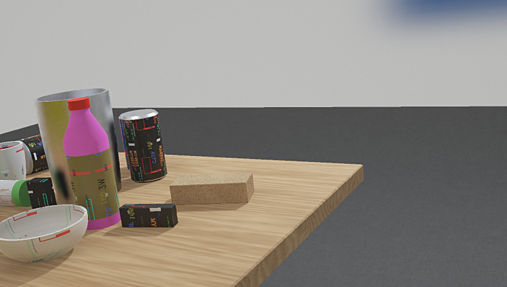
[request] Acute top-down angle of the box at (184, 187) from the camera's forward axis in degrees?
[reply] 78 degrees
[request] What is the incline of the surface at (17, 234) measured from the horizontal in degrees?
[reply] 59 degrees
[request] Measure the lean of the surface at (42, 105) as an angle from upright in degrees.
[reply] 0 degrees
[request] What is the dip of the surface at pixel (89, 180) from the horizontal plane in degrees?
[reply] 90 degrees
